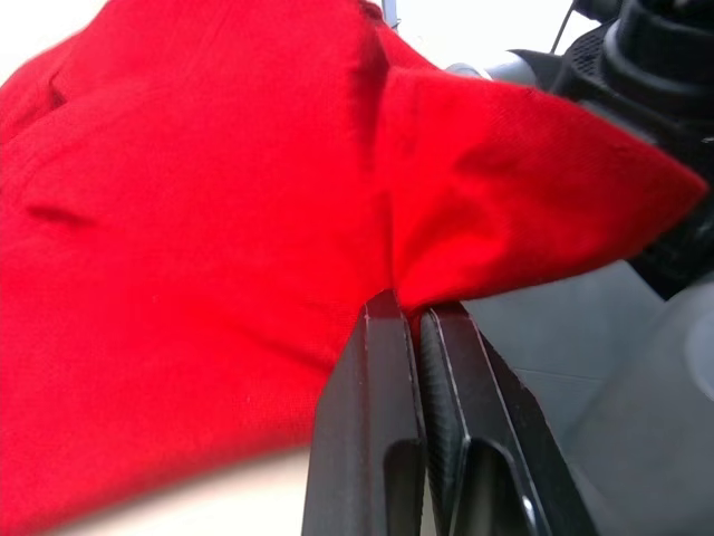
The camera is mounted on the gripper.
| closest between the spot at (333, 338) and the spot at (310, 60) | The spot at (333, 338) |
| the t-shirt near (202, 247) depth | 115mm |
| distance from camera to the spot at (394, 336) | 72mm |
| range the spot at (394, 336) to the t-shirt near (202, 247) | 66mm |
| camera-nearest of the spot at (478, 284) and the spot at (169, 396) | The spot at (478, 284) |
